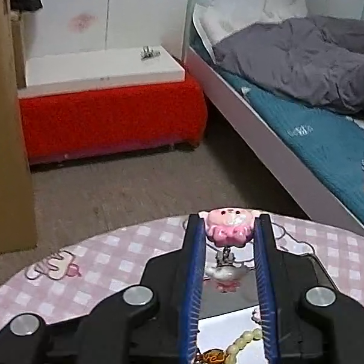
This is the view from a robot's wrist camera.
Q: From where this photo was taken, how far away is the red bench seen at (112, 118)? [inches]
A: It's roughly 54.7 inches from the lens.
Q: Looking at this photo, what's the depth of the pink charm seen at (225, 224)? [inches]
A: It's 5.0 inches away.
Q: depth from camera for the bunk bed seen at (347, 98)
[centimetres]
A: 113.3 centimetres or so.
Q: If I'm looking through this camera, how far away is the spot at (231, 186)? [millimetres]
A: It's 1518 millimetres away.
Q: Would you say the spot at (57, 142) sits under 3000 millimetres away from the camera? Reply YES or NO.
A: YES
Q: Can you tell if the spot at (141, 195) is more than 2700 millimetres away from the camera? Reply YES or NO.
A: NO
